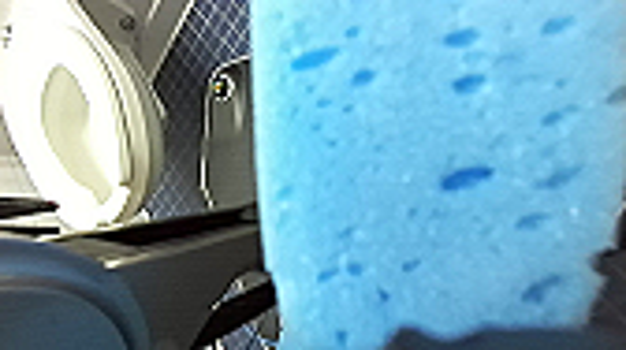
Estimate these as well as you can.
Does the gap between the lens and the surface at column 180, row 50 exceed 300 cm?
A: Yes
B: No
B
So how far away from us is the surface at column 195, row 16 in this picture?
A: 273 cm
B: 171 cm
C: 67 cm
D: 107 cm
D
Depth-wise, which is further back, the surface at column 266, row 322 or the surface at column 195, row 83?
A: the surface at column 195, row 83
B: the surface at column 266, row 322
A
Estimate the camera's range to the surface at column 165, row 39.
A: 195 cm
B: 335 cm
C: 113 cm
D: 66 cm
C
